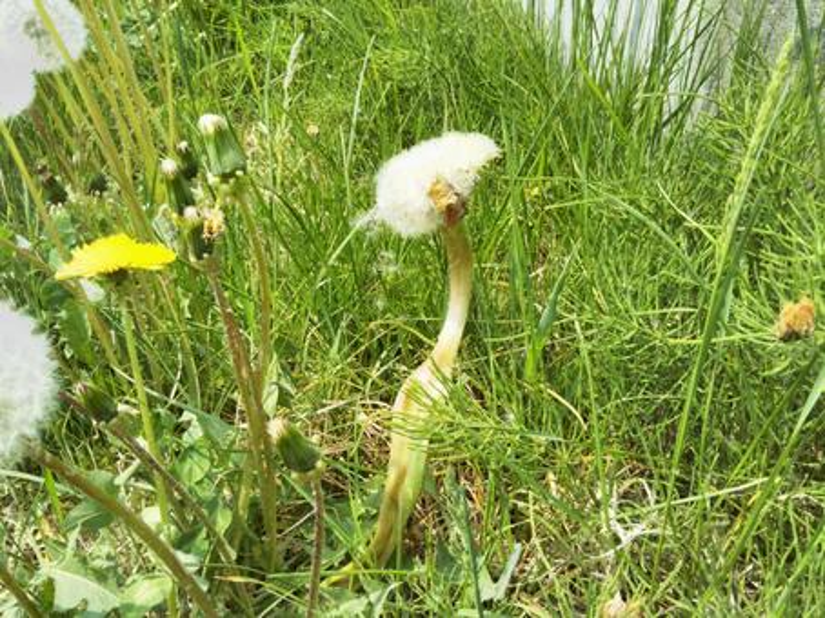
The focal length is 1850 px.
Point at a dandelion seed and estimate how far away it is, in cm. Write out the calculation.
Location: (429, 182)
Edges: (362, 224), (489, 139)
Span in pixels = √((489 − 362)² + (224 − 139)²) = 153 px
Real span ≈ 5.6 cm
Distance from the camera = focal length × real span / span in pixels = 1850 × 5.6 / 153 = 67.7 cm
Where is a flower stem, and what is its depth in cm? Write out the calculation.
Location: (422, 402)
Edges: (378, 566), (462, 228)
Span in pixels = √((462 − 378)² + (566 − 228)²) = 348 px
Real span ≈ 12.6 cm
Distance from the camera = focal length × real span / span in pixels = 1850 × 12.6 / 348 = 67.0 cm
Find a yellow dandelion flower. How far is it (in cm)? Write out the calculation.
Location: (115, 257)
Edges: (57, 271), (171, 251)
Span in pixels = √((171 − 57)² + (271 − 251)²) = 116 px
Real span ≈ 3.7 cm
Distance from the camera = focal length × real span / span in pixels = 1850 × 3.7 / 116 = 59.0 cm
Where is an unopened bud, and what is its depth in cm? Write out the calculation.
Location: (222, 148)
Edges: (208, 115), (233, 177)
Span in pixels = √((233 − 208)² + (177 − 115)²) = 67 px
Real span ≈ 2.2 cm
Distance from the camera = focal length × real span / span in pixels = 1850 × 2.2 / 67 = 60.7 cm
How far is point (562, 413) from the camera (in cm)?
70.8
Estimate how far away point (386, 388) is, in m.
0.756
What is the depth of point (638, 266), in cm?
71.2
